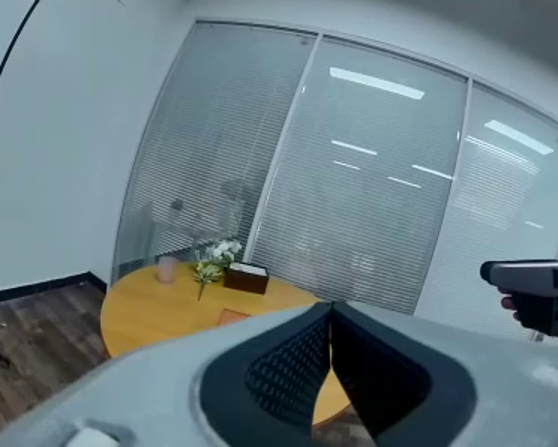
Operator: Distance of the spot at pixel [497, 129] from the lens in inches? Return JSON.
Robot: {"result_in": 40.6}
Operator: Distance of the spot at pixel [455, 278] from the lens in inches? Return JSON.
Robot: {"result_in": 46.9}
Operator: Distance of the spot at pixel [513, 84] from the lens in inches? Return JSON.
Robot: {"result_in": 37.0}
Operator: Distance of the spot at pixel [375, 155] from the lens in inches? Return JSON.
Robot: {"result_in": 50.3}
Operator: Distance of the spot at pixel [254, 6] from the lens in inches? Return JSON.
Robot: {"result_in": 54.9}
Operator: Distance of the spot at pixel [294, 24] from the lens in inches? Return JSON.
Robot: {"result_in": 51.7}
